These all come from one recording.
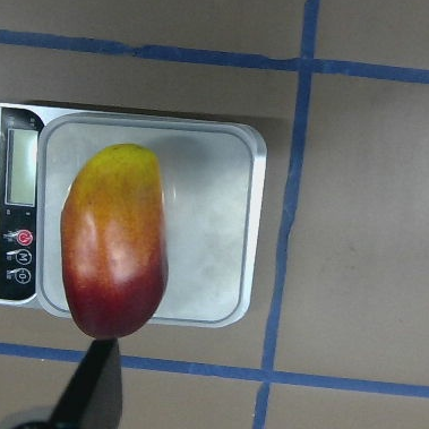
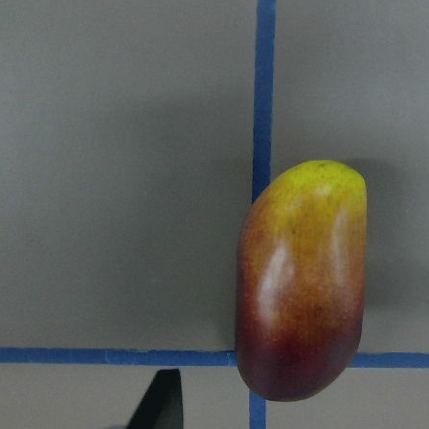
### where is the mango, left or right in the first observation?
left

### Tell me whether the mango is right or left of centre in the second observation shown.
right

